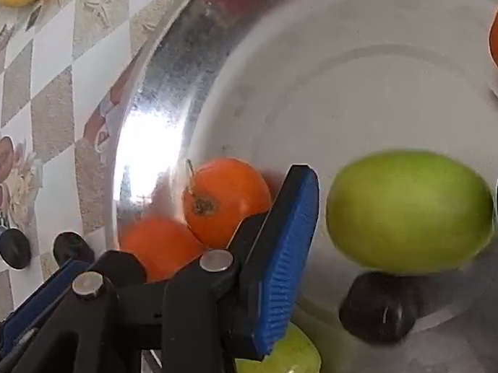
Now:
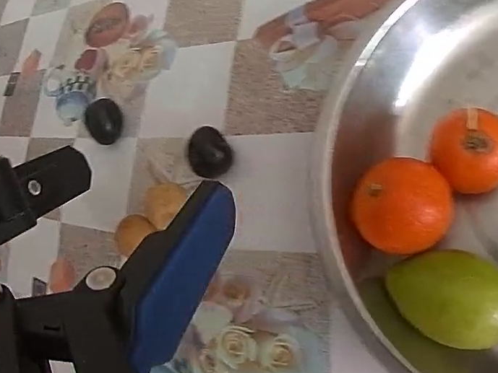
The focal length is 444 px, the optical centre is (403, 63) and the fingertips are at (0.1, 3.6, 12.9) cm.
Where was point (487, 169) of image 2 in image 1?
[219, 228]
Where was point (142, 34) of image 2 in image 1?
[22, 161]
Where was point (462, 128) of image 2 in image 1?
[189, 195]
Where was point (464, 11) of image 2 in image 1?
[213, 48]
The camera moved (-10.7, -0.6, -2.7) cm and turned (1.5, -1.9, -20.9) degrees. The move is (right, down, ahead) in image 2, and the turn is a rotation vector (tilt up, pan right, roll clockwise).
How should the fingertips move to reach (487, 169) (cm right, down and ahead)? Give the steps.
In image 1: (219, 228)
Lens distortion: too large to triangulate
Depth by eye ≈ 17.2 cm
Right of the camera ≈ 3.4 cm
Down from the camera ≈ 4.3 cm
From the fingertips = (right, down, depth) - fingertips = (3.4, 4.3, 17.2) - (0.1, 3.6, 12.9) = (3.3, 0.7, 4.3) cm
Between the fingers? no
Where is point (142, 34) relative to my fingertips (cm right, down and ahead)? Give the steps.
In image 1: (22, 161)
Lens distortion: too large to triangulate
Depth by eye ≈ 27.7 cm
Right of the camera ≈ -18.6 cm
Down from the camera ≈ -2.1 cm
From the fingertips = (right, down, depth) - fingertips = (-18.6, -2.1, 27.7) - (0.1, 3.6, 12.9) = (-18.7, -5.7, 14.8) cm
Between the fingers? no
